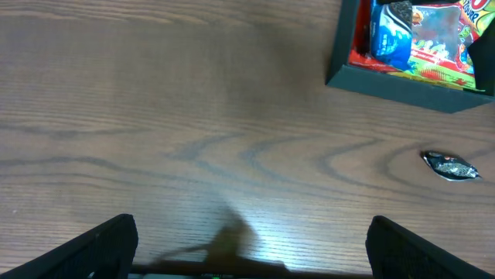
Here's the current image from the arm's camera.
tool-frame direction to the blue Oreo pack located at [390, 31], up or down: up
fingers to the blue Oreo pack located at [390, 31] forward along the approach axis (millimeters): 281
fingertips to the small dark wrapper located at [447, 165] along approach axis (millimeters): 247
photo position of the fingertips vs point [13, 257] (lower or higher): higher
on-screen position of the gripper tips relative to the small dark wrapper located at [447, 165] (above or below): below
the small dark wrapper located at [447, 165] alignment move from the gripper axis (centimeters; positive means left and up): -29.6, -12.6
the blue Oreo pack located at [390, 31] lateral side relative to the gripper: right
